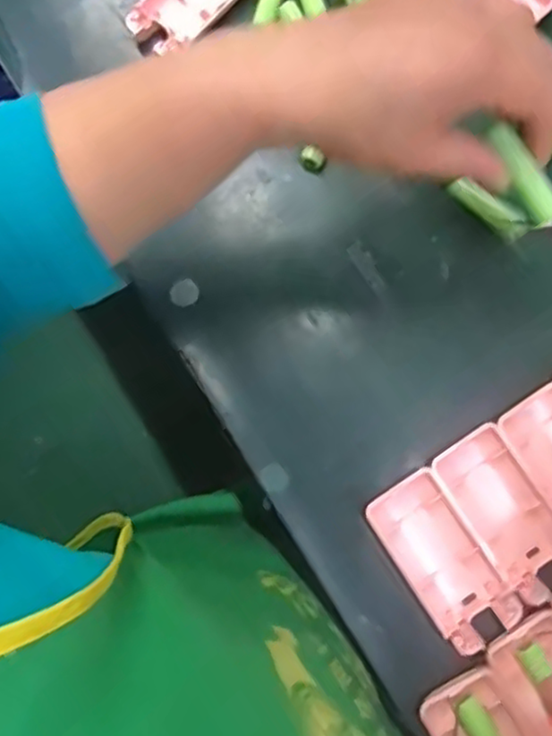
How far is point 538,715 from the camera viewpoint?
0.374 metres

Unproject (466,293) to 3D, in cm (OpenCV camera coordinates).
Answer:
(11.7, -4.6, 41.3)

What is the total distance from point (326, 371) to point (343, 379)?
11mm

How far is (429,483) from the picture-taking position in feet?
1.307

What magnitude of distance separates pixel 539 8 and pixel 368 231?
0.185 meters

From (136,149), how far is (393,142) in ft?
0.365

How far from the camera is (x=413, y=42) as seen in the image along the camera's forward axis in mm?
251

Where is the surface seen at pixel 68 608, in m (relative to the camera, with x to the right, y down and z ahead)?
(-0.062, 0.072, 0.216)

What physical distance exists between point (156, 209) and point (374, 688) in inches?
11.55

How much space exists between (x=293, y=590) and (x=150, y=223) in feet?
0.794

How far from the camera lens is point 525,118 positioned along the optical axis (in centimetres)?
27.5

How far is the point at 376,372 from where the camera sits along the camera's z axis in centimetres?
42.3

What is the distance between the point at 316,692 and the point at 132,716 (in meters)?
0.120

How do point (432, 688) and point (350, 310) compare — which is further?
point (350, 310)

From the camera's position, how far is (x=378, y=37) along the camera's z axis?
254 millimetres

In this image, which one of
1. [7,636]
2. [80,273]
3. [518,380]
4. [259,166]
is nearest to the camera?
[7,636]

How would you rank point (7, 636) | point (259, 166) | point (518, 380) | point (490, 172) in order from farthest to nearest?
point (259, 166) → point (518, 380) → point (490, 172) → point (7, 636)

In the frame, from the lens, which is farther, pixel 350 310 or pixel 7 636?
pixel 350 310

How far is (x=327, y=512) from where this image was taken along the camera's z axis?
1.333ft

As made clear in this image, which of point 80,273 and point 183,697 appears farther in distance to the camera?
point 80,273

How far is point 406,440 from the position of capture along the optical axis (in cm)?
41.1

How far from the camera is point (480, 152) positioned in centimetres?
29.1

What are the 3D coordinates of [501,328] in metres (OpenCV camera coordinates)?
(0.136, -0.024, 0.405)
